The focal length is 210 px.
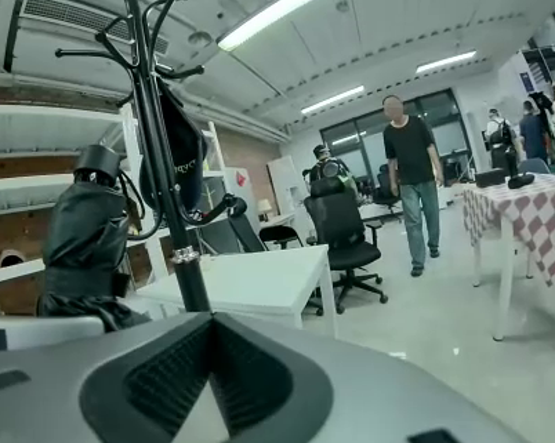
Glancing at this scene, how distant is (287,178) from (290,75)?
2.028 metres

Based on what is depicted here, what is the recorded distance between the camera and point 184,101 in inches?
85.21

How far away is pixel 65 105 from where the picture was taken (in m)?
1.066

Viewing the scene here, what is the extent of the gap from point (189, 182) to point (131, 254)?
1.637 metres

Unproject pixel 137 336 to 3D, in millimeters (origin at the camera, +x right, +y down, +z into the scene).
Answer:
(-56, 50, 68)

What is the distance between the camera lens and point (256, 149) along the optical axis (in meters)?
4.184

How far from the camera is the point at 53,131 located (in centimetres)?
77.7

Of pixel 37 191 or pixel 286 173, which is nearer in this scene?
pixel 37 191

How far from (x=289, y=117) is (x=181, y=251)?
4.987 meters

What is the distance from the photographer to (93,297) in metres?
0.101

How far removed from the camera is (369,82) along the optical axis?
3.823m

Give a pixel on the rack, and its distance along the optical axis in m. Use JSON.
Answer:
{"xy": [171, 198], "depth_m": 0.330}

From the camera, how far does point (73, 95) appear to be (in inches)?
44.55

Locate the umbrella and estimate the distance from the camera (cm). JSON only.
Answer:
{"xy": [89, 246], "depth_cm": 10.4}

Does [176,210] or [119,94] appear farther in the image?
[119,94]

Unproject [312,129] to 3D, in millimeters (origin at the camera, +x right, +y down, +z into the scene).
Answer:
(974, -2337, 5198)

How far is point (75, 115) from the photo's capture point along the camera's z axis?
0.758 meters

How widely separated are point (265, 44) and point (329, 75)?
1.516m

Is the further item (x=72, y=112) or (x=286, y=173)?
(x=286, y=173)
